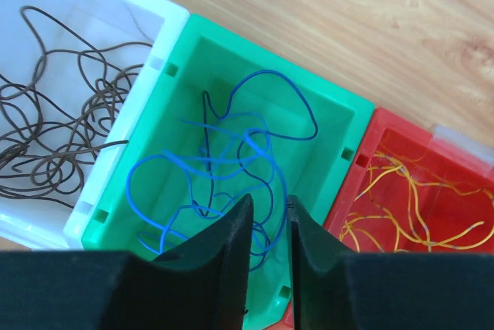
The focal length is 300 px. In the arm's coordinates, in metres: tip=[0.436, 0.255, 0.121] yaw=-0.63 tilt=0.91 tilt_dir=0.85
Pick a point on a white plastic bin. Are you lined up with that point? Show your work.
White plastic bin: pixel (110, 22)
Spot straight below the gripper: (262, 191)
Offset right in the image ~ -0.120 m
Offset up in the image ~ 0.132 m
Image right, in the arm's axes = (cos(yaw), sin(yaw)) = (cos(-0.63), sin(-0.63)) = (0.808, -0.589)
Image up, in the arm's axes = (-sin(yaw), cos(yaw)) = (0.589, 0.808)
Move = offset right * image right + offset up * image up = -0.120 * (0.808, -0.589) + 0.132 * (0.589, 0.808) = (-0.019, 0.177) m
Goal = tip + move = (0.436, 0.255) + (-0.019, 0.177) = (0.417, 0.432) m
Distance to move = sqrt((-0.019)**2 + 0.177**2) = 0.178 m
Lined up (within 0.02 m)? 0.178 >= 0.02, so no
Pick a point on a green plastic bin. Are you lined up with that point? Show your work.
Green plastic bin: pixel (215, 58)
Spot straight below the gripper: (262, 191)
Offset right in the image ~ -0.032 m
Offset up in the image ~ 0.084 m
Image right, in the arm's axes = (cos(yaw), sin(yaw)) = (cos(-0.63), sin(-0.63)) = (0.808, -0.589)
Image up, in the arm's axes = (-sin(yaw), cos(yaw)) = (0.589, 0.808)
Move = offset right * image right + offset up * image up = -0.032 * (0.808, -0.589) + 0.084 * (0.589, 0.808) = (0.024, 0.087) m
Goal = tip + move = (0.436, 0.255) + (0.024, 0.087) = (0.460, 0.342) m
Distance to move = sqrt(0.024**2 + 0.087**2) = 0.090 m
Lined up (within 0.02 m)? 0.090 >= 0.02, so no
